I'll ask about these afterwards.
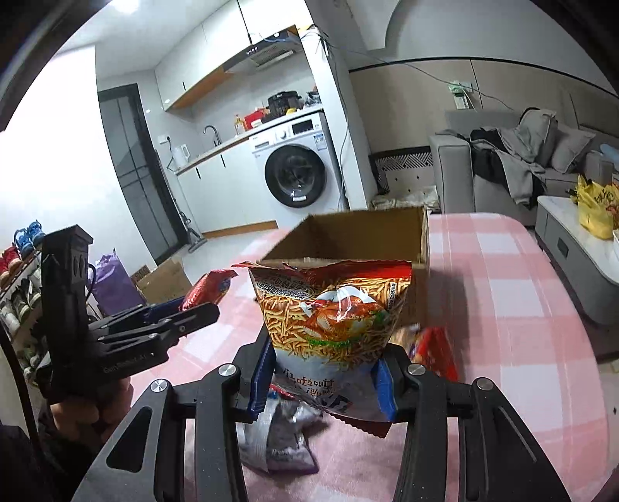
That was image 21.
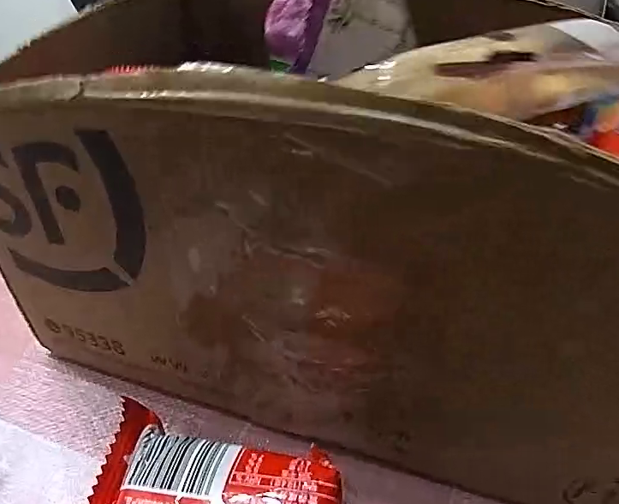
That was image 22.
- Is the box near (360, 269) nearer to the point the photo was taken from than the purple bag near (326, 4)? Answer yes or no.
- Yes
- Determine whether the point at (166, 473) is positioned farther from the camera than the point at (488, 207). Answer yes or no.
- Yes
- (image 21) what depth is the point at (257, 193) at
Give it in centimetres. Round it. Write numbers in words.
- Two hundred ten centimetres
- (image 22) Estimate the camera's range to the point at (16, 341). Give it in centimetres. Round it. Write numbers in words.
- Seventeen centimetres
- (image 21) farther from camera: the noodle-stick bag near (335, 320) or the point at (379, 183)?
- The point at (379, 183)
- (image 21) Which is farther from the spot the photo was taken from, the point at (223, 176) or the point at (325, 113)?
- The point at (223, 176)
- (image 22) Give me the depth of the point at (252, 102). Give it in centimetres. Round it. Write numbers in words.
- Eight centimetres
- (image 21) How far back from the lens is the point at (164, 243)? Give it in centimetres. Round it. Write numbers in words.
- Two hundred thirty centimetres
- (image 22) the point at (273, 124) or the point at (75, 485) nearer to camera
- The point at (273, 124)
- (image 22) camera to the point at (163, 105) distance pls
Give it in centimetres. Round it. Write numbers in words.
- Nine centimetres
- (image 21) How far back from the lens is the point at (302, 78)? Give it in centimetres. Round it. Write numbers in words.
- One hundred seventy-seven centimetres
